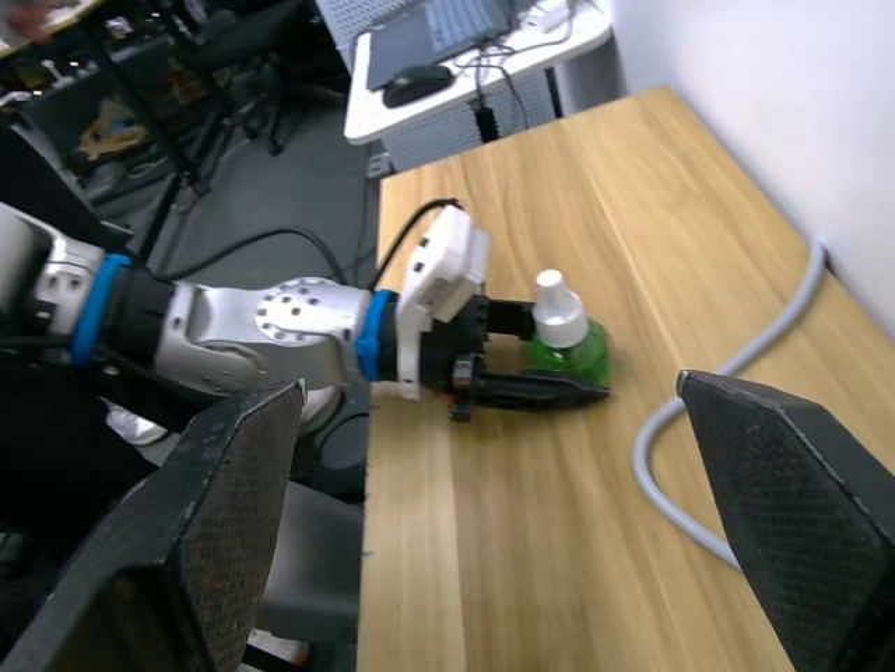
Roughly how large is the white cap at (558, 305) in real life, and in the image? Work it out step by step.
Actual size ≈ 4.4 cm
Opposite edges: (551, 269), (566, 346)
Apparent size = √((566 − 551)² + (346 − 269)²) = 78 px
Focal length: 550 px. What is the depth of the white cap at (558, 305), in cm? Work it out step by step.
Depth = focal length × actual size ÷ apparent size = 550 × 4.4 ÷ 78 = 31.0 cm
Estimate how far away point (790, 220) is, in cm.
36.5
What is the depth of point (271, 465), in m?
0.087
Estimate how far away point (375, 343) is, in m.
0.314
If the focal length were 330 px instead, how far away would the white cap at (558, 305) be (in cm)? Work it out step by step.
Depth = focal length × actual size ÷ apparent size = 330 × 4.4 ÷ 78 = 18.6 cm
